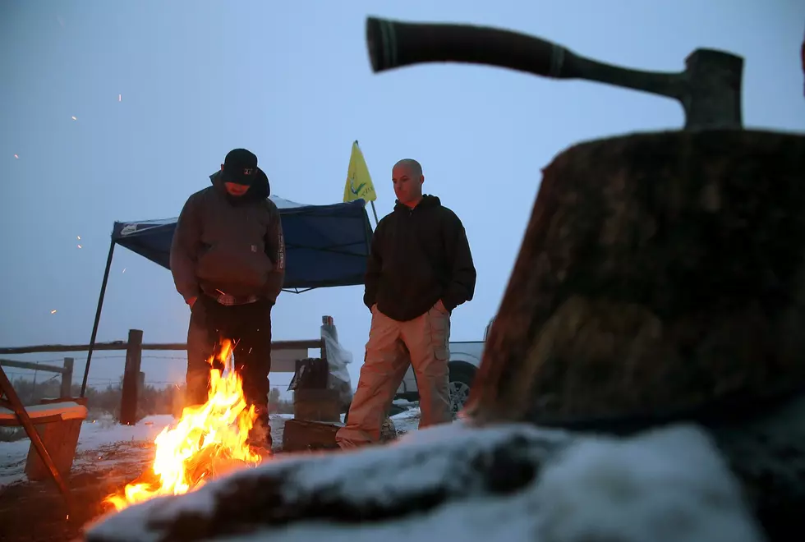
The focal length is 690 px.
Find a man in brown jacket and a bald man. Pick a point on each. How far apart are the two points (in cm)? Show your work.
Man in brown jacket: at (232, 279), depth ≈ 412.0 cm
Bald man: at (410, 306), depth ≈ 383.1 cm
Gap in the image plane ≈ 107.5 cm
Depth gap = 412.0 - 383.1 = 28.9 cm
Total distance = sqrt(gap in the image plane^2 + depth gap^2) = sqrt(107.5^2 + 28.9^2) = 111.3 cm
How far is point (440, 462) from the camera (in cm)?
137.0
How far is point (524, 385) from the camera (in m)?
1.451
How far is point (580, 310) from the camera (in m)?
1.444
